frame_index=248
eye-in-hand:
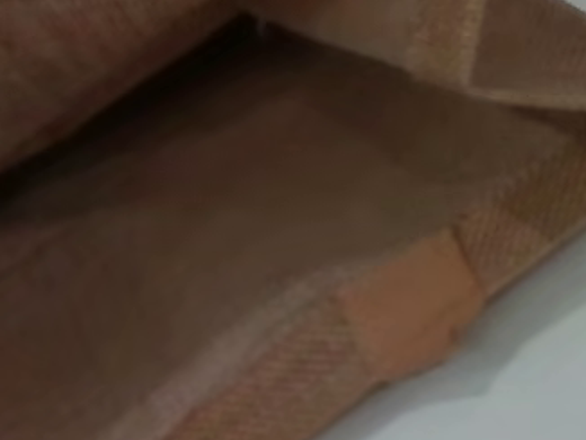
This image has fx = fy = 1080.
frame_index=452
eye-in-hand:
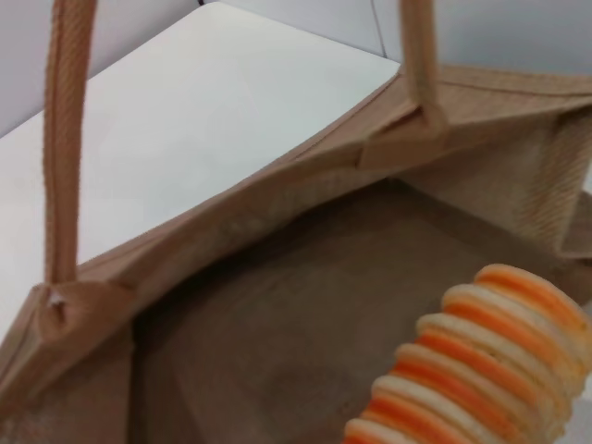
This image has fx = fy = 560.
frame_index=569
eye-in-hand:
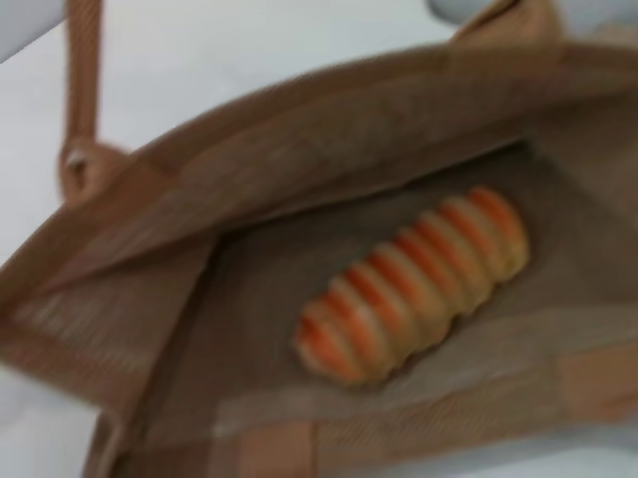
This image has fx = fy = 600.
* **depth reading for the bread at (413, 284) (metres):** 0.315
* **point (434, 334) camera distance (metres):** 0.321
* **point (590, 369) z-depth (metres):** 0.293
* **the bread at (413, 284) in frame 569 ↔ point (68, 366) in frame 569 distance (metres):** 0.168
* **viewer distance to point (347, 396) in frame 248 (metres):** 0.285
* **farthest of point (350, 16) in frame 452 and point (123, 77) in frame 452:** point (123, 77) in frame 452
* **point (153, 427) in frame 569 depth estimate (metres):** 0.321
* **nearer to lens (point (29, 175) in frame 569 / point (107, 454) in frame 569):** point (107, 454) in frame 569
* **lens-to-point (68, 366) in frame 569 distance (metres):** 0.258
